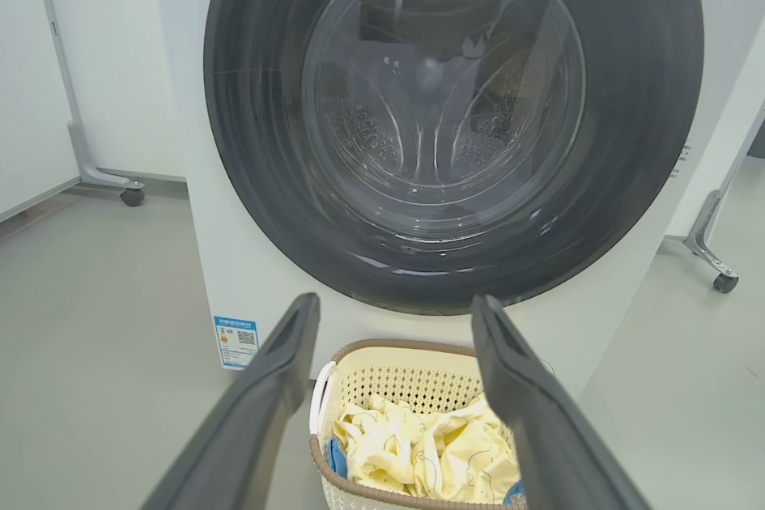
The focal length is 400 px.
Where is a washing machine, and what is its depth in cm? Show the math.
Location: (432, 112)
Opposite edges: (187, 180), (670, 180)
Span in the image = 670 - 187 = 483 px
Real span ~ 52.1 cm
Distance from the camera = focal length * real span / span in the image = 400 * 52.1 / 483 = 43.1 cm
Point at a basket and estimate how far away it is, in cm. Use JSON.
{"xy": [418, 372], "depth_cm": 58.5}
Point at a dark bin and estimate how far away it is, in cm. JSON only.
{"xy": [763, 150], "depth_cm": 289.0}
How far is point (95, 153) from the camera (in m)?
1.163
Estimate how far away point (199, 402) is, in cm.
60.6
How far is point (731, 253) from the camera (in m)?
1.269
